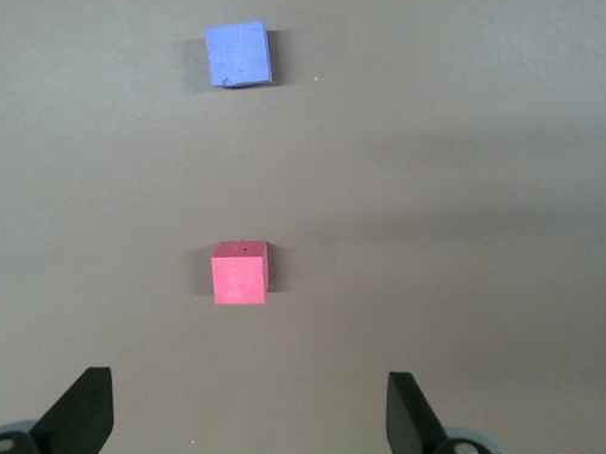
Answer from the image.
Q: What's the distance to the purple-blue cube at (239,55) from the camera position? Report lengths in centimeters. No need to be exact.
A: 48 cm
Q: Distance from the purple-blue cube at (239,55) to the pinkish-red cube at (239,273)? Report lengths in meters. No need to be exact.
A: 0.24 m
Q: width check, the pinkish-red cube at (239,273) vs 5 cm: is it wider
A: yes
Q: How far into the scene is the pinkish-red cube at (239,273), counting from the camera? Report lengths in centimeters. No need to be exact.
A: 55 cm
